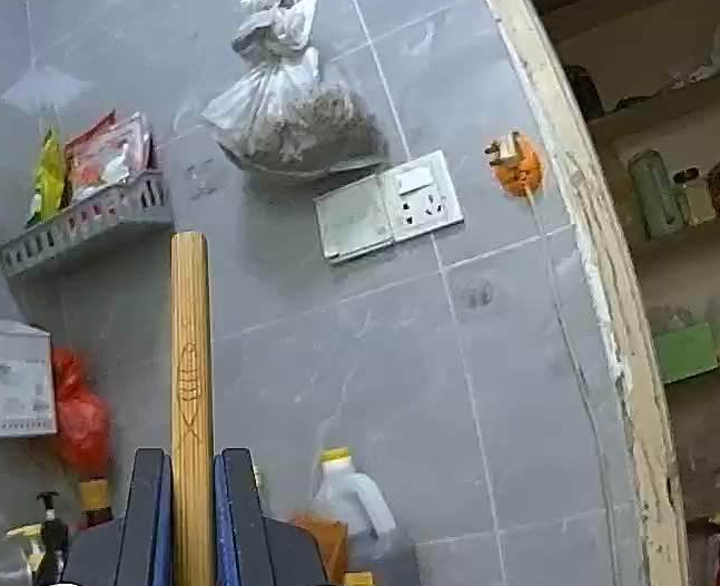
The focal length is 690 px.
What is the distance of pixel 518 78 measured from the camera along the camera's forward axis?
755mm

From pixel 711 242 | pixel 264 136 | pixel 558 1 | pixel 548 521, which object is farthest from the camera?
pixel 558 1

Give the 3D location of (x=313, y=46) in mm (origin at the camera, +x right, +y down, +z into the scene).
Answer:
(-46, -295, 787)

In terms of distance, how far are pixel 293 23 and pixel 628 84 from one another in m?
1.534

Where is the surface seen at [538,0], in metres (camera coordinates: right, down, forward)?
(0.608, -0.900, 1.991)

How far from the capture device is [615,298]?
0.709 m

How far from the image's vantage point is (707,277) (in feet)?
6.007

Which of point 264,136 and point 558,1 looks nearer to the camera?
point 264,136

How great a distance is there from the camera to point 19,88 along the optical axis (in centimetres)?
102.9

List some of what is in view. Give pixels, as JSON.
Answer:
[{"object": "wooden handle", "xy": [190, 438]}]

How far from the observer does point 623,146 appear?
1956 mm

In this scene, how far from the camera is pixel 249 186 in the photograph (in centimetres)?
87.8

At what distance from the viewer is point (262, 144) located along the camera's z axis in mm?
766

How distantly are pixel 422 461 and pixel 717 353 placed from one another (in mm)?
1305

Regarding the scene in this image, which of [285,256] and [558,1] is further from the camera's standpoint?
[558,1]

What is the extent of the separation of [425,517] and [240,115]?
1.669ft

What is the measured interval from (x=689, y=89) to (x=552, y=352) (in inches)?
59.14

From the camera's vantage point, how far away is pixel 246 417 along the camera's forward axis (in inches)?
33.60
